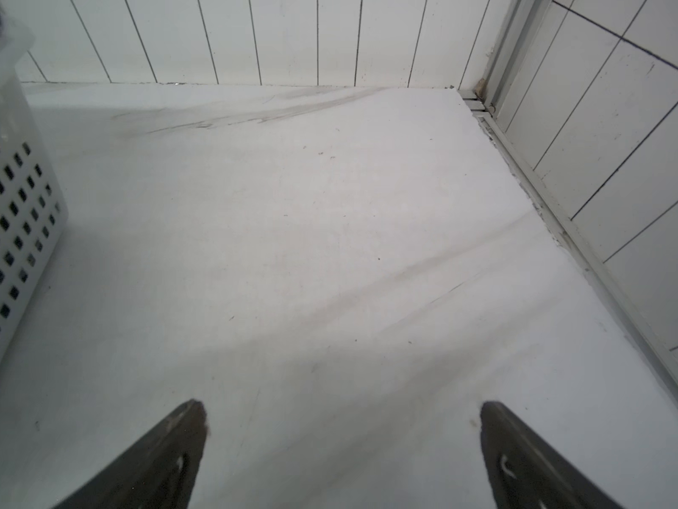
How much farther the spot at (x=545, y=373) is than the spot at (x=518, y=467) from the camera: 3.5 inches.
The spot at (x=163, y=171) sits 10.1 inches from the camera.
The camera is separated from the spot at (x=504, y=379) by 6.3 inches.
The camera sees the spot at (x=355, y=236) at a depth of 8.6 inches.
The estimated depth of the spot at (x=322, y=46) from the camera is 14.3 inches.
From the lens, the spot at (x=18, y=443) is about 5.3 inches away.
